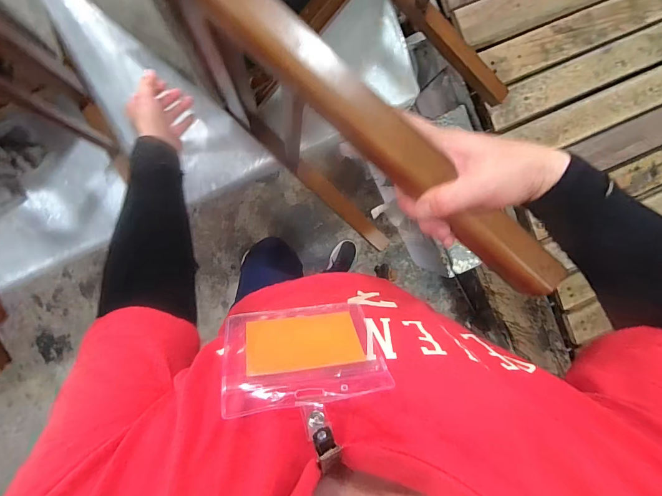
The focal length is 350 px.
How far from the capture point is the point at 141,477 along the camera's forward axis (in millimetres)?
178

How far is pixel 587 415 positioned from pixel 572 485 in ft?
0.197

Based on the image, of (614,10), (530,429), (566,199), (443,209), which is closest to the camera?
(530,429)

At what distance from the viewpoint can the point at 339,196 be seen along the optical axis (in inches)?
28.67

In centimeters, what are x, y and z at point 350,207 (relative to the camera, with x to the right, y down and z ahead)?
(4.1, -8.5, 74.1)

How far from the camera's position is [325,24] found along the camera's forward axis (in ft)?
2.106

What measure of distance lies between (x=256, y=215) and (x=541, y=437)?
1311 millimetres

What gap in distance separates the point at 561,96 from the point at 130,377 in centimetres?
105.9

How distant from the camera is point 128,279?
393 mm

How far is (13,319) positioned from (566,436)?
173.5 cm

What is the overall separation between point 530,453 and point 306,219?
50.94 inches

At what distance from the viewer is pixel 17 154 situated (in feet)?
2.173

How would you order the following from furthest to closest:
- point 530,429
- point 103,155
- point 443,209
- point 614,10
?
point 614,10
point 103,155
point 443,209
point 530,429

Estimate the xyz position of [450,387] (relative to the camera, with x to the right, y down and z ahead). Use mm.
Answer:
(74, 87, 220)

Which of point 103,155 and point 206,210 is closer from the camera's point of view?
point 103,155

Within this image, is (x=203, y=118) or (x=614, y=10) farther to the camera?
(x=614, y=10)

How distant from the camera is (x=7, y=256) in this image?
2.294 feet

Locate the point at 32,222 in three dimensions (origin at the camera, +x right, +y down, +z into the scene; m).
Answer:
(-0.593, -0.050, 0.702)

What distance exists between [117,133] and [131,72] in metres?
0.125

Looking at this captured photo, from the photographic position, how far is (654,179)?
36.22 inches

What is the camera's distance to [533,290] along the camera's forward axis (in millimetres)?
307

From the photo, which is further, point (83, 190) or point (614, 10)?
point (614, 10)

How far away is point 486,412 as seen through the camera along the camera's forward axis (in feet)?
0.692
